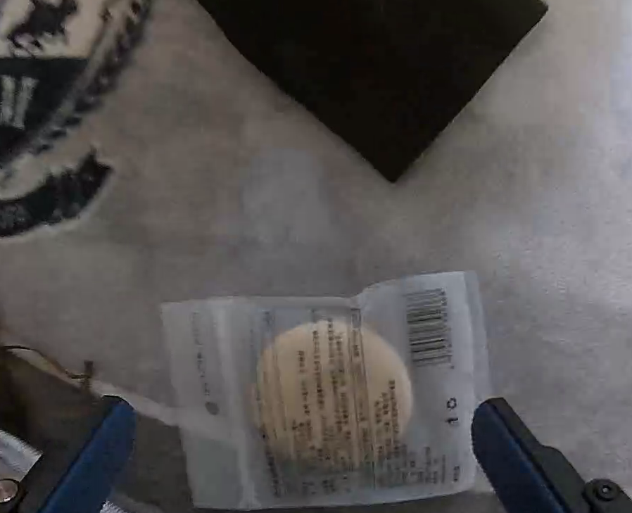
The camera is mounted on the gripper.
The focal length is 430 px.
Can you tell if the point at (x=431, y=396) is more than 0.1 metres away from the camera?
Answer: yep
In terms of distance from the camera, by what margin does the point at (x=362, y=325) exceed the point at (x=61, y=473)?
Answer: 0.062 metres
Need to know the nearer one: the point at (x=488, y=408) or the point at (x=455, y=215).
Answer: the point at (x=488, y=408)
Along the viewing direction, how far away is the point at (x=236, y=428)?
Answer: 0.133 metres
How far away from the viewer does the point at (x=47, y=364) sit?
Answer: 0.138 metres
I'd like to know the distance between the point at (x=61, y=473) and the point at (x=362, y=325).
Answer: 0.092 metres
